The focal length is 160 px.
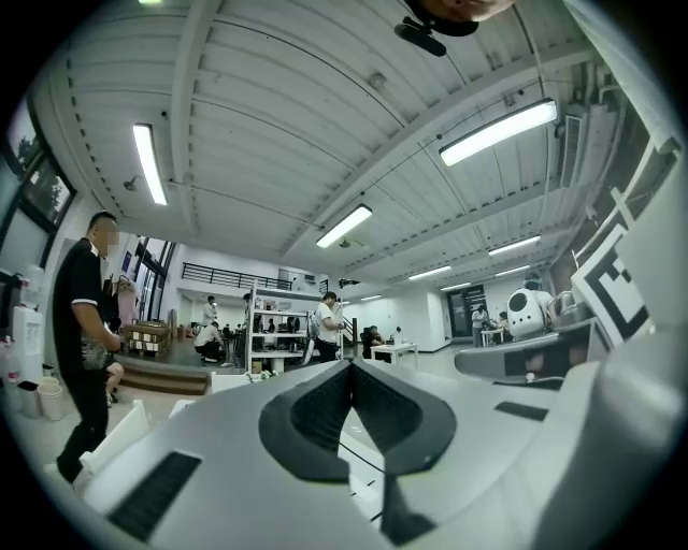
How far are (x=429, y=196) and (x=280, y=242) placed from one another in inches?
114.38

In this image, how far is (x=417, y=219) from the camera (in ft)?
8.491

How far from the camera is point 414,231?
2942mm

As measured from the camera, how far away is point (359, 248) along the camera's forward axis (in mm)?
3672

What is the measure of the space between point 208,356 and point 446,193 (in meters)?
5.241

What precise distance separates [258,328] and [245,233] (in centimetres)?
185.7

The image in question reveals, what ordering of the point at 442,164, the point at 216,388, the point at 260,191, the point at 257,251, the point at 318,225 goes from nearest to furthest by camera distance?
the point at 216,388, the point at 442,164, the point at 260,191, the point at 318,225, the point at 257,251

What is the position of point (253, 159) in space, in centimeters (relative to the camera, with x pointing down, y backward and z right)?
(-133.6, -141.5, -104.2)

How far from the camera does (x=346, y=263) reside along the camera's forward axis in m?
4.534

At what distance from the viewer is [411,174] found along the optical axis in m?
1.713

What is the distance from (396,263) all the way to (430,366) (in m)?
2.896

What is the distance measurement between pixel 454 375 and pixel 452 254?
2947 millimetres

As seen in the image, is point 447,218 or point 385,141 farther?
point 447,218

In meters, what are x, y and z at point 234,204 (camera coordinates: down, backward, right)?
(-1.134, -2.048, -1.696)

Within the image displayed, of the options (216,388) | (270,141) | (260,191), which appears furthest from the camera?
(260,191)

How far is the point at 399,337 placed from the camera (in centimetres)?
311.7

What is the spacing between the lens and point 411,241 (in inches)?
123.88

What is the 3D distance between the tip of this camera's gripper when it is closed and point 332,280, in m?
4.322

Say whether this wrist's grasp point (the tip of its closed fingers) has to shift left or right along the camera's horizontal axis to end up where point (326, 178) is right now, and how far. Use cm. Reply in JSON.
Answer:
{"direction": "left", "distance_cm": 26.1}

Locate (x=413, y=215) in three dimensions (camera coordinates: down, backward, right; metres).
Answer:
(-1.059, -2.475, 1.100)

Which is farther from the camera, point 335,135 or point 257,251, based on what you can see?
point 257,251

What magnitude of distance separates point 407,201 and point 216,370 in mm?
4338

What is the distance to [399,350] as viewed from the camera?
260.8 centimetres

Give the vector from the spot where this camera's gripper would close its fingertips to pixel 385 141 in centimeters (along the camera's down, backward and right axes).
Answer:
(-144.8, -121.2, 38.0)

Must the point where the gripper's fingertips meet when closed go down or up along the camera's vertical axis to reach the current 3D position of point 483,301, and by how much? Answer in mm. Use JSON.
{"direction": "down", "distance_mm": 654}

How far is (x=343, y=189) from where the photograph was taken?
1825 mm
